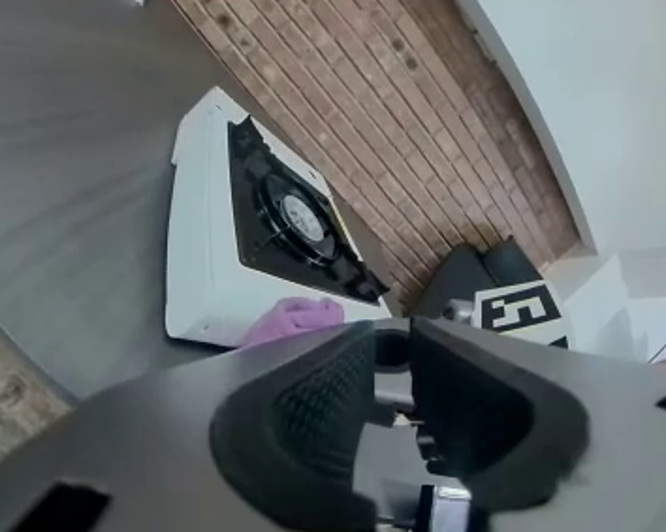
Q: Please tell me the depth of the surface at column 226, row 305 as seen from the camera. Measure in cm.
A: 18.5
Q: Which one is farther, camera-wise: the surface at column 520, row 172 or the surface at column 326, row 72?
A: surface at column 520, row 172
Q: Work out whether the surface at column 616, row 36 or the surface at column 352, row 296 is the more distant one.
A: surface at column 616, row 36
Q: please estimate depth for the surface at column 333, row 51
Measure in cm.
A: 66.6
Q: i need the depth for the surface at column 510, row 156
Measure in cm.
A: 82.8
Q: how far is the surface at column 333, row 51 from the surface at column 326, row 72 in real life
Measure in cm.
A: 6.6
